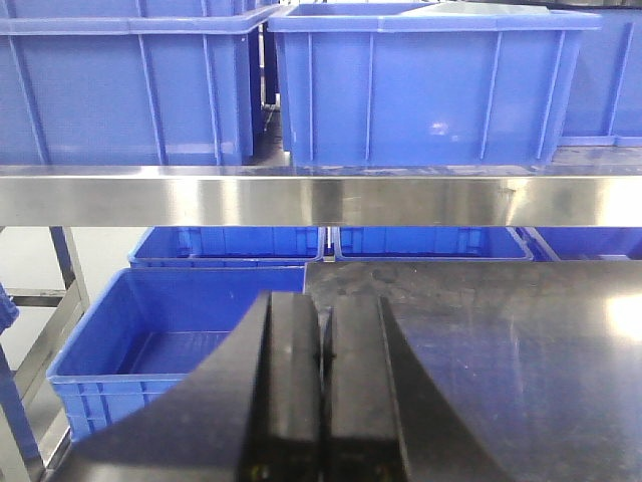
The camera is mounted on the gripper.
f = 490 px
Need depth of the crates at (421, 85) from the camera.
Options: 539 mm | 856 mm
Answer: 539 mm
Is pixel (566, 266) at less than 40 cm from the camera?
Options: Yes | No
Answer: No
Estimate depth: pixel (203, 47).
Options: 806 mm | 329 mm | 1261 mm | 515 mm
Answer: 515 mm
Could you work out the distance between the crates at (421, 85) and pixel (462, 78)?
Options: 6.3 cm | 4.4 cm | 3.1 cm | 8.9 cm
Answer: 4.4 cm
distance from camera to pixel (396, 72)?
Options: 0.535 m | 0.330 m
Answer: 0.535 m
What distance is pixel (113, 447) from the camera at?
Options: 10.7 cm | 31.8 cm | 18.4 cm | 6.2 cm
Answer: 6.2 cm
